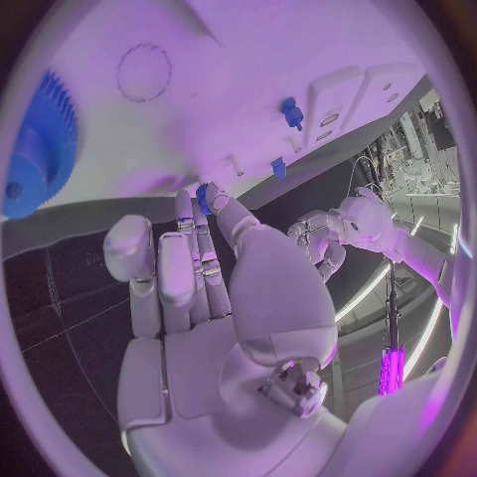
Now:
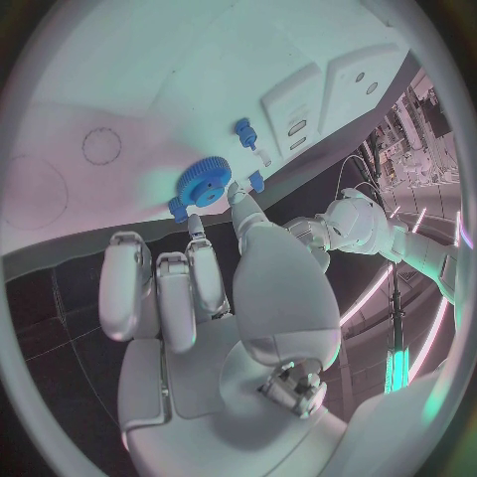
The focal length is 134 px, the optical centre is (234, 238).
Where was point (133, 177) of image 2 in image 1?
[168, 131]
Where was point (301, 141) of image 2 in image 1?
[327, 134]
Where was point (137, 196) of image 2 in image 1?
[164, 159]
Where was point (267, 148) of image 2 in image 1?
[297, 135]
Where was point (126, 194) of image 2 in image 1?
[152, 153]
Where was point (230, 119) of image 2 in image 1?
[279, 95]
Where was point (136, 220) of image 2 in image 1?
[153, 192]
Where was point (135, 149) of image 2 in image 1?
[183, 93]
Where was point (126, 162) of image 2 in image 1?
[167, 107]
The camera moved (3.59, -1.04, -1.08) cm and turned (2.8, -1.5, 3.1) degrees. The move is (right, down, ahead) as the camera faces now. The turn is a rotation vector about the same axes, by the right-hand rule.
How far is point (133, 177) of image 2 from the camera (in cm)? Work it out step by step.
In image 1: (168, 131)
Lens distortion: too large to triangulate
Estimated depth ~ 8.4 cm
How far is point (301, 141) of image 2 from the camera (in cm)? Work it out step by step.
In image 1: (327, 134)
Lens distortion: too large to triangulate
Estimated depth ~ 15.4 cm
